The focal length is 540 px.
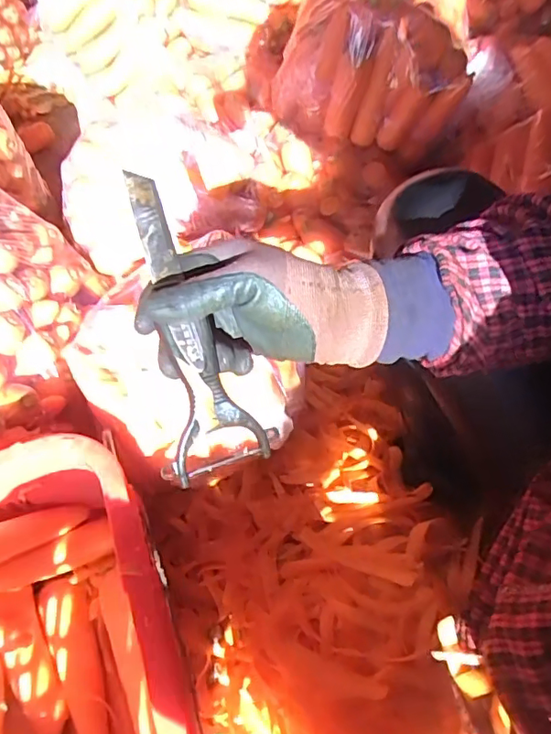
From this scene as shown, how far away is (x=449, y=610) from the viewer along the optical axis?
50.8 centimetres

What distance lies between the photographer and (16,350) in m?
0.640

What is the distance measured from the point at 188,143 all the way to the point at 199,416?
554 millimetres

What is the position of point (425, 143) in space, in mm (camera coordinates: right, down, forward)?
(232, -347, 844)

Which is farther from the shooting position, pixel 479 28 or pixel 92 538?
pixel 479 28

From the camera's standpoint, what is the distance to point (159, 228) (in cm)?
36.4

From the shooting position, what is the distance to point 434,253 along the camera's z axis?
1.154 ft

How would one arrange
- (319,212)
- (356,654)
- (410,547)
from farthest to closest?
(319,212) > (410,547) > (356,654)

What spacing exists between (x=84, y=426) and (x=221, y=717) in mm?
359

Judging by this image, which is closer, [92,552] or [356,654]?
[356,654]

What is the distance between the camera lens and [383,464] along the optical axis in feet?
2.148

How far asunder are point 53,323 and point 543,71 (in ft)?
2.636

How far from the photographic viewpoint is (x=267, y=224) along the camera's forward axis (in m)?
0.792

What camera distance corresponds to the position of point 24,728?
1.705ft

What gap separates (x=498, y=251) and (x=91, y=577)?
0.522 metres

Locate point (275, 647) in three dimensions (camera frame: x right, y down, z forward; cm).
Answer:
(0.0, 28.1, 54.5)

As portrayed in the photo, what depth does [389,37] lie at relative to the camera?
72.3cm

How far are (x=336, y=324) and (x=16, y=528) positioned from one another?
16.33 inches

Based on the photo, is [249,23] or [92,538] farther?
[249,23]

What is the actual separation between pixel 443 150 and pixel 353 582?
0.664 m

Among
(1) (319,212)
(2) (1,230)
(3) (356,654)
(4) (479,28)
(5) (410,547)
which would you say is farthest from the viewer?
(4) (479,28)

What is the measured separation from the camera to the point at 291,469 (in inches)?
25.63

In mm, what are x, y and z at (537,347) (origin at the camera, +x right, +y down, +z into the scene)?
(177, -13, 367)
